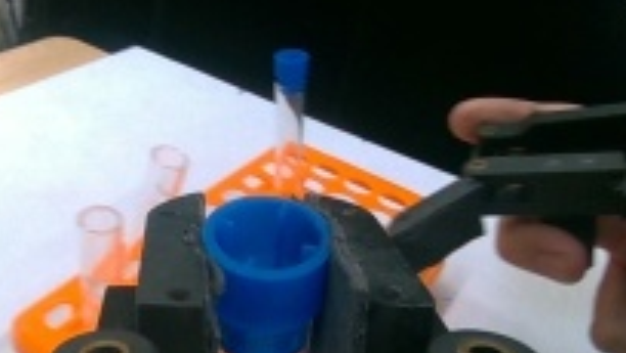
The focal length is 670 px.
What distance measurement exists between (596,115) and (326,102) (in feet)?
3.348

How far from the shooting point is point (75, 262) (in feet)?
1.193

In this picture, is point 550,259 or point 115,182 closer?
point 550,259

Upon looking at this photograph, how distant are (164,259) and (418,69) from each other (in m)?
1.101

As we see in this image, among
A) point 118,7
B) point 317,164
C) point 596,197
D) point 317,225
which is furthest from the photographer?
point 118,7

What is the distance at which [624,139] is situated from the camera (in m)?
0.255

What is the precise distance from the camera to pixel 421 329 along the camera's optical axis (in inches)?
3.21

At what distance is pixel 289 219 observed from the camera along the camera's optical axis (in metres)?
0.107

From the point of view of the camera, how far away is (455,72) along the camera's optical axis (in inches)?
44.40

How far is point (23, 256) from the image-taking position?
0.357 m

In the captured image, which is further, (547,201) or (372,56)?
(372,56)

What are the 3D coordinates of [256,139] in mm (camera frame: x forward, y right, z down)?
(539, -47, -29)

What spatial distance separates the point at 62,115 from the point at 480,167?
362 millimetres

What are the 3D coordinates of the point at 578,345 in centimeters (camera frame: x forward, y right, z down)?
(40.5, 14.9, 9.7)

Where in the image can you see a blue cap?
(268, 277)

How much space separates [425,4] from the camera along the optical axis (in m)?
1.122

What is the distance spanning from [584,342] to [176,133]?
12.28 inches

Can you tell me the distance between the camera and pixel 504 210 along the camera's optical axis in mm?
247
